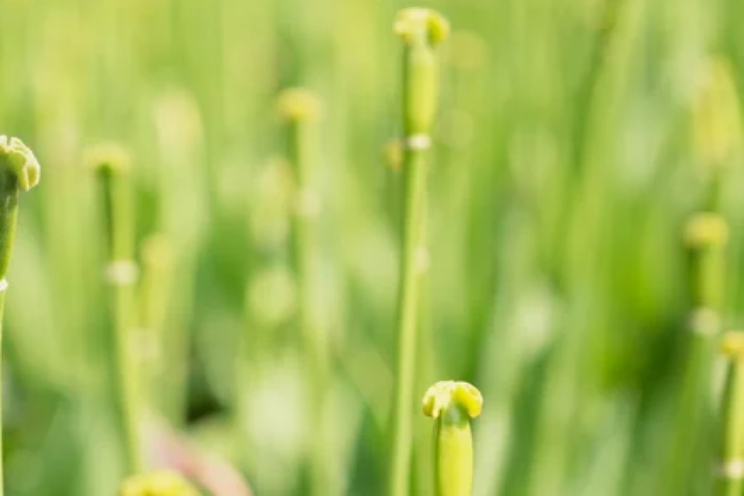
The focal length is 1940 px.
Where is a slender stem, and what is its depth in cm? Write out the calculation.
Location: (120, 295)
Endpoints: (110, 146), (134, 471)
Apparent size = sqrt((134 - 110)**2 + (471 - 146)**2) = 326 px
Real size ~ 10.6 cm
Distance from the camera = focal length * real size / apparent size = 1940 * 10.6 / 326 = 63.1 cm
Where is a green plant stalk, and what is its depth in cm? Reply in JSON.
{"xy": [577, 266], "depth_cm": 94.3}
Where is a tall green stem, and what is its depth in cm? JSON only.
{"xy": [310, 342], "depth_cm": 71.9}
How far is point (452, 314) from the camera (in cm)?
105.6
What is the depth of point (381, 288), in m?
1.162
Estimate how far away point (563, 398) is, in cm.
92.8
